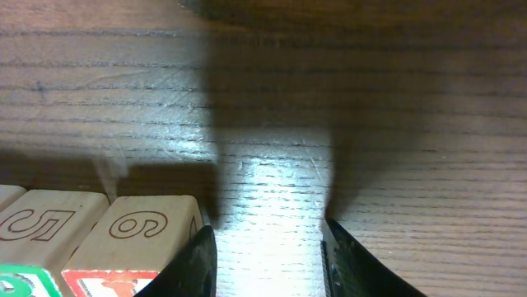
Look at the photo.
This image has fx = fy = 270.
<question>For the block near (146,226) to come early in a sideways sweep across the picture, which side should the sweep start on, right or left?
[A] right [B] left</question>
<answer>B</answer>
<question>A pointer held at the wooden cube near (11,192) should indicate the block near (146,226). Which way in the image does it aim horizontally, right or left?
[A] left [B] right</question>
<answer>B</answer>
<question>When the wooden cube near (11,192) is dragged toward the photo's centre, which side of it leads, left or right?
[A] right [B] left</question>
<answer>A</answer>
